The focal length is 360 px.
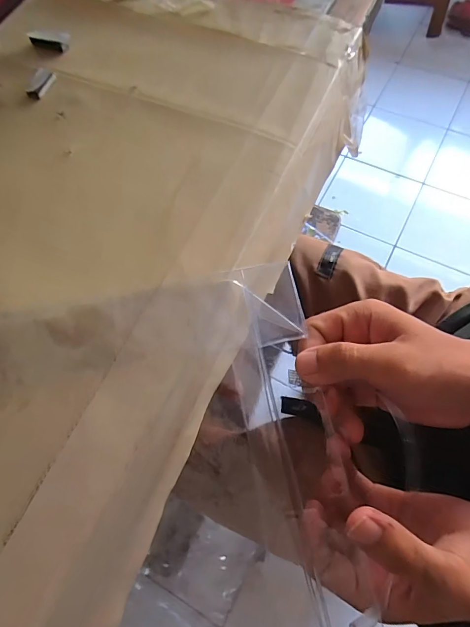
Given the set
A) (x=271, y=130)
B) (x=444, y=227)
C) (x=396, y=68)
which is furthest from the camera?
(x=396, y=68)

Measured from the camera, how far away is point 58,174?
0.281 metres

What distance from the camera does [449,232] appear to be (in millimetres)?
1440

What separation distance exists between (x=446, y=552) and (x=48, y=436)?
21.6cm

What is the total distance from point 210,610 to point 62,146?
3.747 feet

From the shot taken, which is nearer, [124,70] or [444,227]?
[124,70]

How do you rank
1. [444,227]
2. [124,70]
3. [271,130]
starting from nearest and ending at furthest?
[271,130] < [124,70] < [444,227]

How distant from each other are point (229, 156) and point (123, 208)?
88 millimetres

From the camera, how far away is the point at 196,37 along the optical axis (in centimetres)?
33.0

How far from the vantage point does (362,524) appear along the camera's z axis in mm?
171

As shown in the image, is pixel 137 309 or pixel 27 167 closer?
pixel 137 309

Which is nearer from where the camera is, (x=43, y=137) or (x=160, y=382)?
(x=160, y=382)

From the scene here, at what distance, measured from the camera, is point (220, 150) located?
10.95 inches

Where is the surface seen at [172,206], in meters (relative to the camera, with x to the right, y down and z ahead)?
(-0.045, -0.076, 0.260)

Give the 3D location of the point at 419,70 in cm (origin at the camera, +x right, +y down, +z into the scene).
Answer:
(92.4, -121.5, 182.6)

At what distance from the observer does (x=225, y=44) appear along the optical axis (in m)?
0.326

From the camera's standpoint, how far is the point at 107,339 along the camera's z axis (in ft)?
0.732

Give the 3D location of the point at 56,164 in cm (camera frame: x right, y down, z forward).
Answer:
(-14.0, -11.7, 28.5)

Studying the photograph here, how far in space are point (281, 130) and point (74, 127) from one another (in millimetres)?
168

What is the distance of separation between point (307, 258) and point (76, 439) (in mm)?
322

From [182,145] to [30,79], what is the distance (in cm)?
16.5

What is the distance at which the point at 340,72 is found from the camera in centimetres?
31.7

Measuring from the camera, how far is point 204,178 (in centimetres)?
26.8
